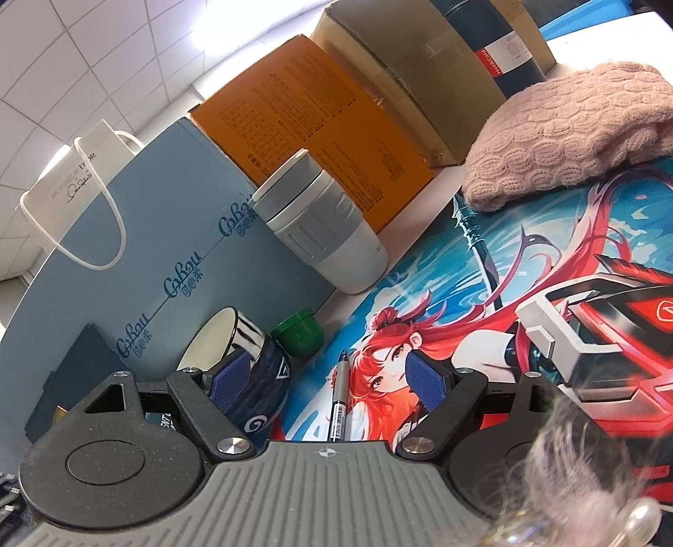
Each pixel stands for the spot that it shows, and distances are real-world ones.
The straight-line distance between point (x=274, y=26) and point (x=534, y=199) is 4.743 m.
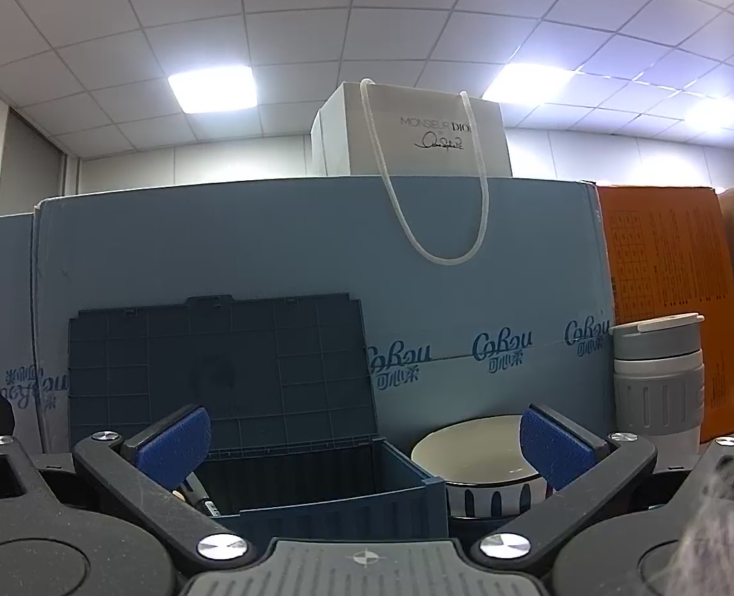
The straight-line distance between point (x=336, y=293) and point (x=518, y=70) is 3.539 m.
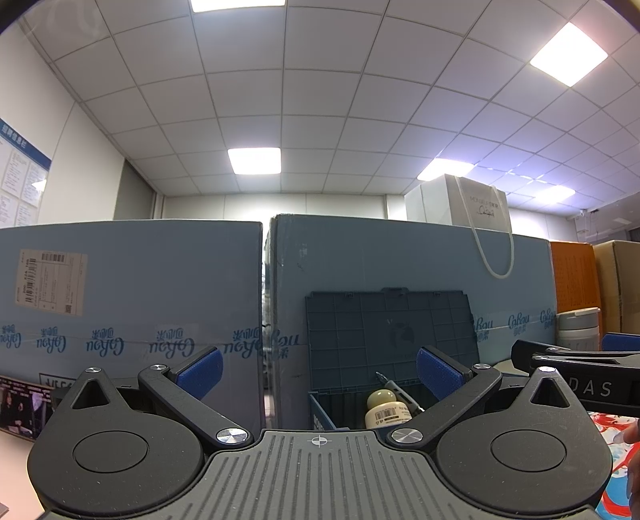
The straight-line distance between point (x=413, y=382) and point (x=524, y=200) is 5.282 m.
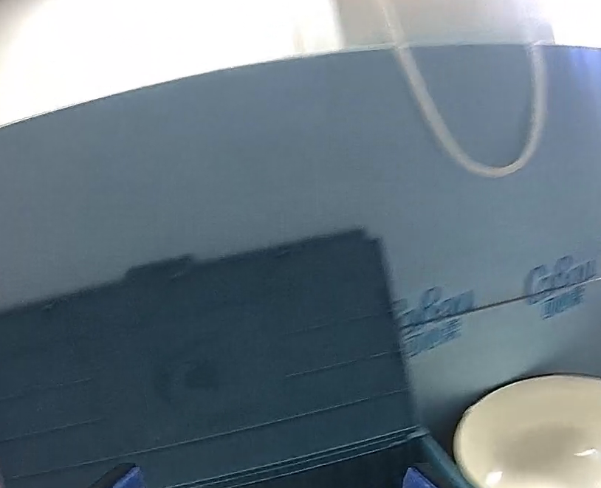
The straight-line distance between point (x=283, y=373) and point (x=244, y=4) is 3.853 m.
